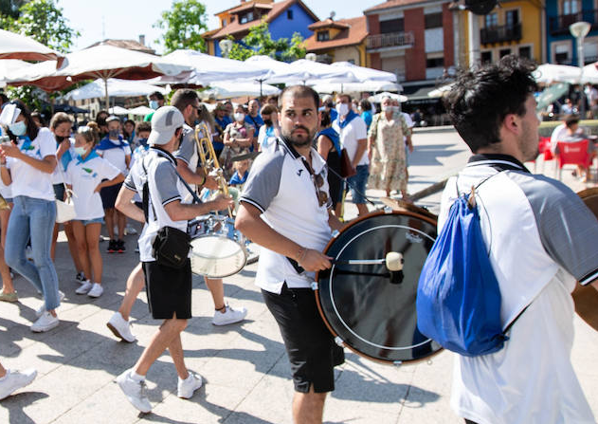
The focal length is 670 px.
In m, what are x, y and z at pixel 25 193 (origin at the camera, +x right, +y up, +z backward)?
(-2.50, 0.17, -5.75)

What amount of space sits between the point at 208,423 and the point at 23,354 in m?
1.93

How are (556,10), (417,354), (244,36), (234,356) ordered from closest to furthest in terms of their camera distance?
(417,354), (234,356), (556,10), (244,36)

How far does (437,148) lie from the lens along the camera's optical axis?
27.5 metres

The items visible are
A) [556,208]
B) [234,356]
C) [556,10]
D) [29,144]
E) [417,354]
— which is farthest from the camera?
[556,10]

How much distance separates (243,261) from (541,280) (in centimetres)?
266

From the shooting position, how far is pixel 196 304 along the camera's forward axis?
21.5 feet

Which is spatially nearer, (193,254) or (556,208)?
(556,208)

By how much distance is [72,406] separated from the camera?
4104 millimetres

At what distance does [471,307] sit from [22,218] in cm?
492

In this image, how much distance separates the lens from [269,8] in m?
64.6

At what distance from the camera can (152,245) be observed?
4185 mm

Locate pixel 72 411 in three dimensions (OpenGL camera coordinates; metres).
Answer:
(-1.43, -1.26, -4.03)

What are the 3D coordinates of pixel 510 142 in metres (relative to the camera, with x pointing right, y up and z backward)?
(0.65, 0.22, -2.30)

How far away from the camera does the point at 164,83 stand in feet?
40.6

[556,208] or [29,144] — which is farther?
[29,144]

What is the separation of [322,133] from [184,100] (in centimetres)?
123

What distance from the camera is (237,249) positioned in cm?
448

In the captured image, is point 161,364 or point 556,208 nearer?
point 556,208

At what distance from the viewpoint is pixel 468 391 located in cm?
224

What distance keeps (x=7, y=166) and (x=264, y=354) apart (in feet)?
9.77

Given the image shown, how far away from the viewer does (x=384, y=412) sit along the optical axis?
13.9ft

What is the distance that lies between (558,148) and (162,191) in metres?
10.7
